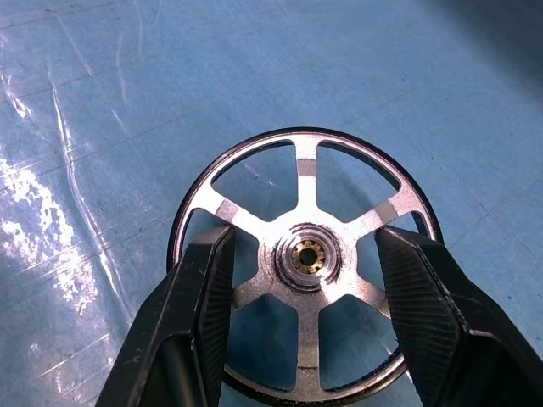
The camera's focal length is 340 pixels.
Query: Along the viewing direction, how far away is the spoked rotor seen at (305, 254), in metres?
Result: 0.097 metres
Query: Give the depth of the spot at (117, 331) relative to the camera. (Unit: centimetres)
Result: 10.6 centimetres
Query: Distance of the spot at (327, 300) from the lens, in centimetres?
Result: 9.4 centimetres
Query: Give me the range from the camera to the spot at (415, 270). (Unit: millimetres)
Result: 76 millimetres
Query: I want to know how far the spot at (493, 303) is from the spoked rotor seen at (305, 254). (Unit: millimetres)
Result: 46 millimetres
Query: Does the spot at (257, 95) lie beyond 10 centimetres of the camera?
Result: yep
